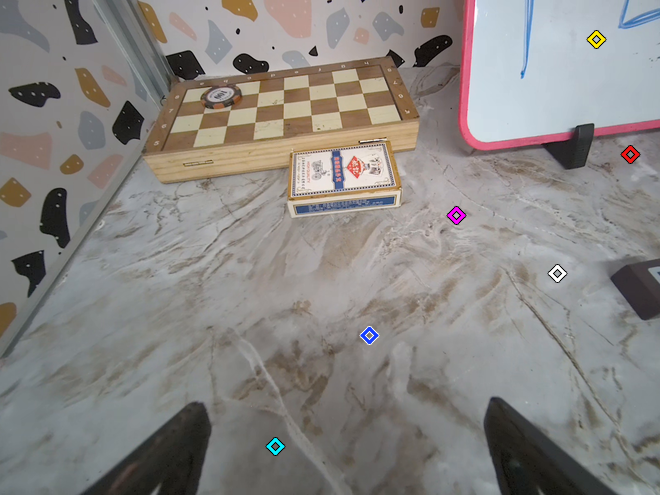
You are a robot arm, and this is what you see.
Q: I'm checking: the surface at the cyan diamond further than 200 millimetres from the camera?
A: No
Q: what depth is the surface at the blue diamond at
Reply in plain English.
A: 167 millimetres.
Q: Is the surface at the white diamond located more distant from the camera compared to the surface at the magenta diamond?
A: No
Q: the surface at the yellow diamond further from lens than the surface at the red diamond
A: No
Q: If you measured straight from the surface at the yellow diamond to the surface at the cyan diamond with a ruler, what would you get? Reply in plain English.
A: Roughly 324 millimetres.
